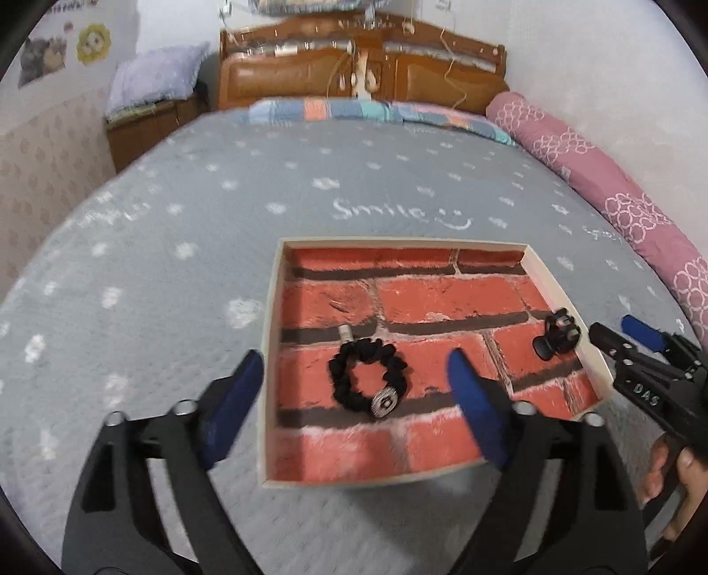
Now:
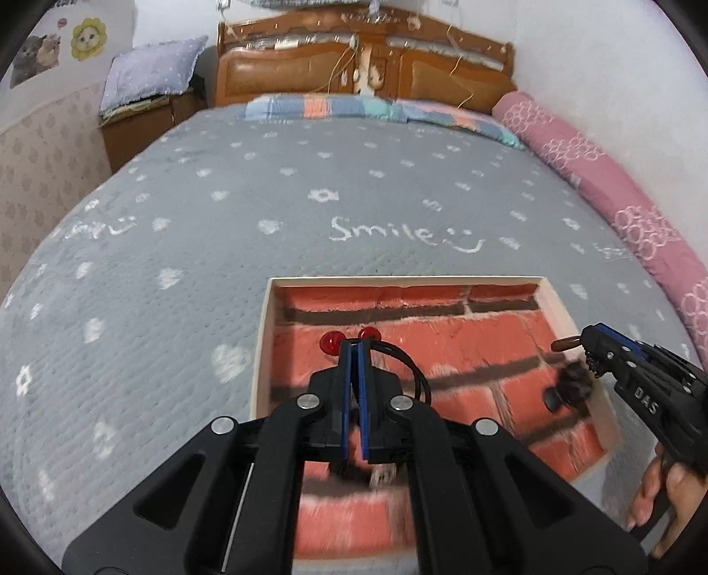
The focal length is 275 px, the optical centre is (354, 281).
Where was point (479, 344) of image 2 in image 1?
[469, 298]
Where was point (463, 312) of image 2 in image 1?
[453, 273]
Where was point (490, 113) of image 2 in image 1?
[483, 113]
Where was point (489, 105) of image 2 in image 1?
[482, 106]
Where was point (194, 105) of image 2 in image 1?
[197, 109]
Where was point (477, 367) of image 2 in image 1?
[468, 316]
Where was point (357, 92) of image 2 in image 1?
[355, 95]
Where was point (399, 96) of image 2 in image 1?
[395, 99]
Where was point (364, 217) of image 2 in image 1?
[363, 199]
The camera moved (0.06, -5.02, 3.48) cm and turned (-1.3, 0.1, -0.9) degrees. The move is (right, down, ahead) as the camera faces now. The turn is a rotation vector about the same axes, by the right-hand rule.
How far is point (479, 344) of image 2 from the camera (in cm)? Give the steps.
Same point in image 1: (469, 298)
Lens distortion: too large to triangulate
Estimated depth ≈ 25.7 cm
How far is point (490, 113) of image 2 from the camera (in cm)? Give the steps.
Same point in image 1: (483, 113)
Lens distortion: too large to triangulate
Estimated depth ≈ 121.7 cm
